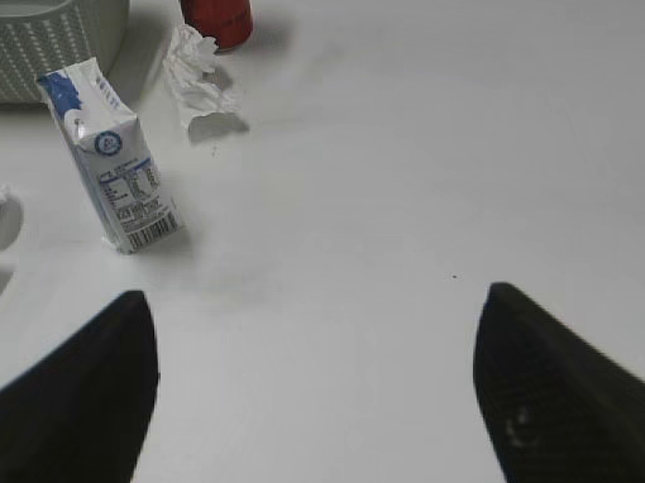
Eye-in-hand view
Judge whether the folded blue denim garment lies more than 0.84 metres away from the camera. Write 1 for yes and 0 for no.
I can't find the folded blue denim garment in this picture.

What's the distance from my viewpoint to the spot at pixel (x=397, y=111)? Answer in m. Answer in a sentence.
The camera depth at the spot at pixel (x=397, y=111) is 0.478 metres.

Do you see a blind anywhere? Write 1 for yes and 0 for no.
0

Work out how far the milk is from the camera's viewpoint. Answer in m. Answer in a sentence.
The milk sits 0.347 metres from the camera.

